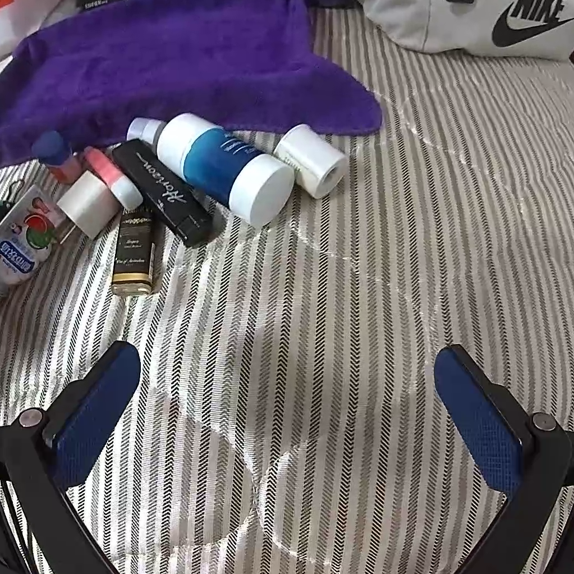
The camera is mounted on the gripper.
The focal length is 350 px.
grip width for the small white bottle at (x=232, y=171) (cm): 3.2
farther one between the small white bottle at (x=232, y=171) and the purple towel at (x=223, y=52): purple towel
